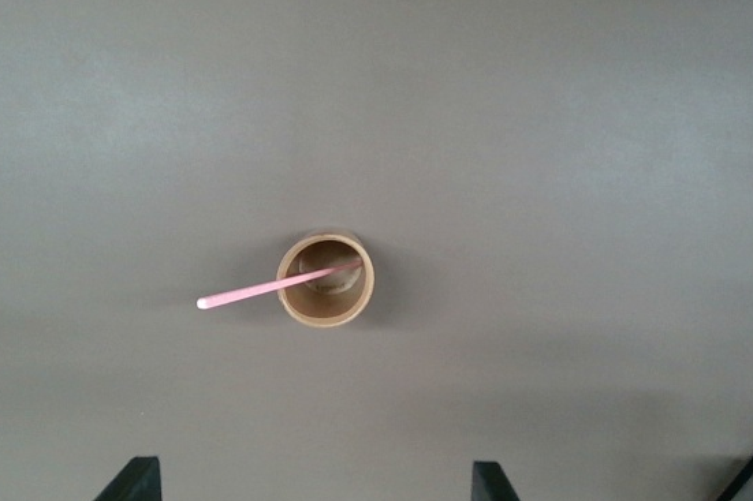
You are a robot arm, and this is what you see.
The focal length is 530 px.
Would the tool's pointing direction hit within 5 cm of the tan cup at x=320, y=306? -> yes
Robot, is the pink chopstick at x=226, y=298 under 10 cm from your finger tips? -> no
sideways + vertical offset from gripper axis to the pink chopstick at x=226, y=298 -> left: 8.0 cm, up: 2.2 cm
